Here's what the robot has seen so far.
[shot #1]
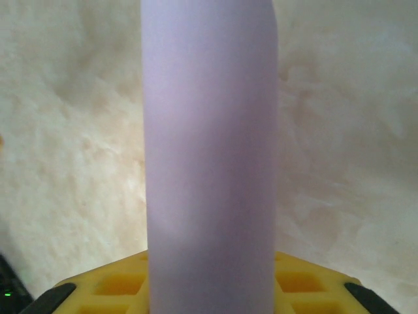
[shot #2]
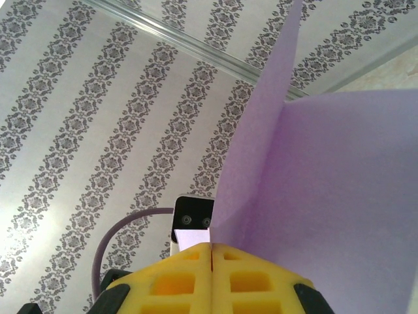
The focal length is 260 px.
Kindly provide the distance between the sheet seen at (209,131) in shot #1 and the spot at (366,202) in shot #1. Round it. The sheet seen at (209,131) in shot #1 and the spot at (366,202) in shot #1 sit about 0.13 metres from each other.
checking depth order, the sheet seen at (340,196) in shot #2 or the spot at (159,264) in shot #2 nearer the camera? Out of the sheet seen at (340,196) in shot #2 and the spot at (159,264) in shot #2, closest to the camera is the spot at (159,264) in shot #2.
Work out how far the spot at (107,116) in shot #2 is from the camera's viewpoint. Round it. In camera coordinates, the spot at (107,116) in shot #2 has a depth of 0.74 metres.
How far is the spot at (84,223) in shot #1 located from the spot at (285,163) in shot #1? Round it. The real-world distance between the spot at (84,223) in shot #1 and the spot at (285,163) in shot #1 is approximately 0.25 metres.
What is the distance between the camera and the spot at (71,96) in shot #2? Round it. The photo places the spot at (71,96) in shot #2 at a depth of 0.73 metres.
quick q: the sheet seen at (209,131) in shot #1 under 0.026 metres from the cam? no
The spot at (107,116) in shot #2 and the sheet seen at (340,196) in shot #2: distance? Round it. A string stretched from the spot at (107,116) in shot #2 to the sheet seen at (340,196) in shot #2 would measure 0.71 metres.
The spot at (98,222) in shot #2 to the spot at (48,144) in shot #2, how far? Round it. The Euclidean distance from the spot at (98,222) in shot #2 to the spot at (48,144) in shot #2 measures 0.26 metres.
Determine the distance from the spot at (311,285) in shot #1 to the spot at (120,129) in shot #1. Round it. From the spot at (311,285) in shot #1 to the spot at (120,129) in shot #1 it is 0.23 metres.
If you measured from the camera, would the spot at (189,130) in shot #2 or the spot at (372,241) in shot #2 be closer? When the spot at (189,130) in shot #2 and the spot at (372,241) in shot #2 are compared by distance to the camera, the closer is the spot at (372,241) in shot #2.
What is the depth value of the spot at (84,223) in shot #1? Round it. The camera sees the spot at (84,223) in shot #1 at a depth of 0.30 metres.
